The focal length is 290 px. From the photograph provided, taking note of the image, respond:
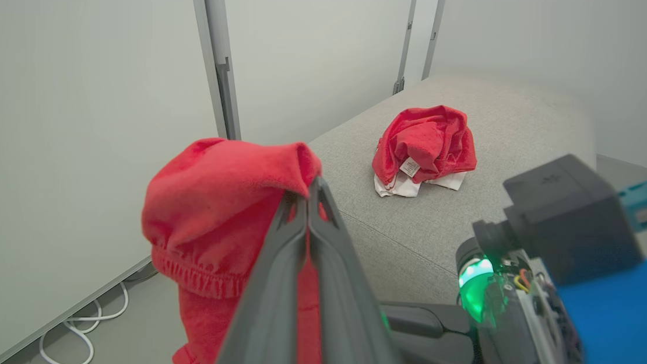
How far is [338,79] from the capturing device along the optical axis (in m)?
1.075

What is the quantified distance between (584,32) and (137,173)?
1.449 m

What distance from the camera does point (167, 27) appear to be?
0.536m

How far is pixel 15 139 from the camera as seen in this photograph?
16.28 inches

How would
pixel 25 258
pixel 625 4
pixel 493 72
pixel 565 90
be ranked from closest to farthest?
pixel 25 258
pixel 625 4
pixel 565 90
pixel 493 72

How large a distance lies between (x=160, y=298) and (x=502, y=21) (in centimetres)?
152.0

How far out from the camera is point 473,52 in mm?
1238

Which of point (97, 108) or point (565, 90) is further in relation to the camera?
point (565, 90)

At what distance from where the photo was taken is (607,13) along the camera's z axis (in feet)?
2.869

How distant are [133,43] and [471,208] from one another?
2.174ft

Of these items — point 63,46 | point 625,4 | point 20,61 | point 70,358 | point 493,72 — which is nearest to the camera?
point 20,61

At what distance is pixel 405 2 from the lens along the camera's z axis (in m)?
1.237

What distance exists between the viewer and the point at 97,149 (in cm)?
51.9

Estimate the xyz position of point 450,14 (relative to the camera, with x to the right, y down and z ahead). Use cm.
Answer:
(57.0, -74.9, 123.3)

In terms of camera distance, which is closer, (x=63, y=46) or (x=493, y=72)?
(x=63, y=46)

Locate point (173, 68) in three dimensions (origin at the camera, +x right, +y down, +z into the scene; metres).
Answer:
(-0.319, -0.241, 0.576)

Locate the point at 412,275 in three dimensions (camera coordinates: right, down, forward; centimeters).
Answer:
(12.7, 13.2, 41.3)

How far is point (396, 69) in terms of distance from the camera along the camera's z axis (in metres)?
1.439

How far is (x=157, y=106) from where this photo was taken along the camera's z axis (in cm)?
58.1

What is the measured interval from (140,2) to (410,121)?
0.535 m

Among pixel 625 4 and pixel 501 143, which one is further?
pixel 625 4

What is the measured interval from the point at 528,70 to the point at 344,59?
2.468ft

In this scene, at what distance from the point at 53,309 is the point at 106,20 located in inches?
23.13
